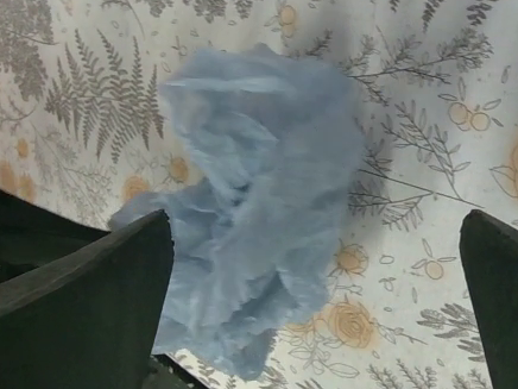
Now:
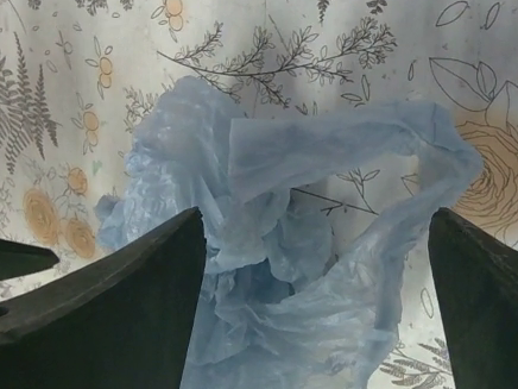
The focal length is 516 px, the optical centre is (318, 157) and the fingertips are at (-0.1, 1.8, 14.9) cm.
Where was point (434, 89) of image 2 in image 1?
out of view
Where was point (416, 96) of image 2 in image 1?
[508, 97]
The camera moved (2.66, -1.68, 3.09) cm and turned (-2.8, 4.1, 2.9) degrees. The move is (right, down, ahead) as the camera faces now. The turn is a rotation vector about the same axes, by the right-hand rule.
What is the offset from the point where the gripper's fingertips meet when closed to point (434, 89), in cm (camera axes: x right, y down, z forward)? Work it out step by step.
Match in image 1: out of view, so can't triangulate
Depth by eye ≈ 18.1 cm
Right of the camera = (x - centre x) * depth / focal length = (434 - 318) * 18.1 / 516 = 4.1 cm
Down from the camera = (y - centre y) * depth / focal length = (89 - 157) * 18.1 / 516 = -2.4 cm
Offset = (right, down, depth) - fingertips = (4.1, -2.4, 18.1) - (-0.1, 1.8, 14.9) = (4.2, -4.2, 3.2) cm
Would closing now pinch that exact spot? no
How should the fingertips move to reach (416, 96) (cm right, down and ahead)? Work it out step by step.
Match in image 1: (508, 97)
Lens distortion: small
Without the rotation = (508, 97) rotated by (2.8, -4.1, -2.9) degrees = (464, 64)
Parallax in x = 464 - 416 = 48 px
Pixels from centre = 464 - 318 = 146 px
Depth = (focal length * move right - pixels from centre * move ahead) / parallax = (516 * 2.66 - 146 * 3.09) / 48 = (1372.56 - 451.14) / 48 = 921.42 / 48 = 19.2 cm
Right of the camera = (x - centre x) * depth / focal length = (416 - 318) * 19.2 / 516 = 3.6 cm
Down from the camera = (y - centre y) * depth / focal length = (96 - 157) * 19.2 / 516 = -2.3 cm
Offset = (right, down, depth) - fingertips = (3.6, -2.3, 19.2) - (-0.1, 1.8, 14.9) = (3.7, -4.1, 4.3) cm
Would closing now pinch that exact spot? no
